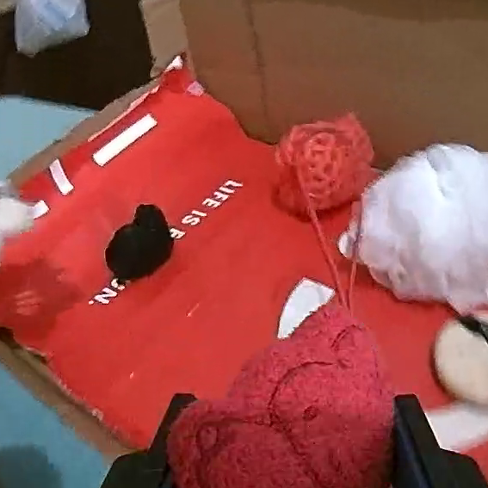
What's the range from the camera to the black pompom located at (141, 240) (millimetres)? It's roughly 304 mm from the lens.
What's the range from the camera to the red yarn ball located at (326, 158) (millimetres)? It's roughly 302 mm from the lens.
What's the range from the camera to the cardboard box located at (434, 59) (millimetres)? It's roughly 292 mm from the lens.
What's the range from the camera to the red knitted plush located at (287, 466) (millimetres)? It's roughly 89 mm from the lens.
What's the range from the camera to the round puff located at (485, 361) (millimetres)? It's roughly 231 mm from the lens.
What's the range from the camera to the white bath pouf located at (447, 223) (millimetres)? It's roughly 241 mm from the lens.
